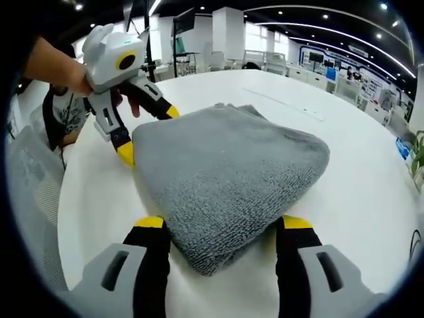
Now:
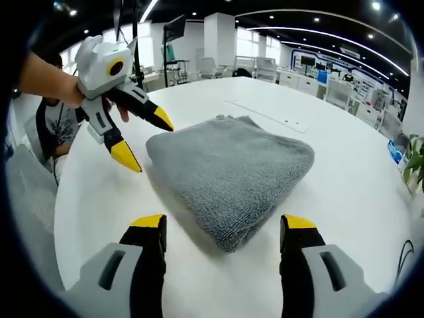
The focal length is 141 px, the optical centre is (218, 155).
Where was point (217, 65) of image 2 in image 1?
[226, 59]
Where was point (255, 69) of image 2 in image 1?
[264, 64]
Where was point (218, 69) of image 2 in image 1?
[228, 63]
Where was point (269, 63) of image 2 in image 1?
[278, 58]
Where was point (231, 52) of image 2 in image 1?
[240, 46]
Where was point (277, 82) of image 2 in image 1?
[286, 76]
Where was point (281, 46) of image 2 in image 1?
[289, 42]
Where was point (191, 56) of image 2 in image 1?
[200, 49]
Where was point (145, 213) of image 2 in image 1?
hidden
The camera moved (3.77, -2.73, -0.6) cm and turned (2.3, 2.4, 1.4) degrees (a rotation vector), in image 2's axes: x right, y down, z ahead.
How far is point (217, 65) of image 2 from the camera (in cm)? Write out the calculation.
Match in image 1: (226, 59)
Lens distortion: too large to triangulate
Depth: about 320.5 cm
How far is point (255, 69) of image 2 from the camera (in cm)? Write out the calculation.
Match in image 1: (264, 64)
Lens distortion: too large to triangulate
Depth: about 243.9 cm
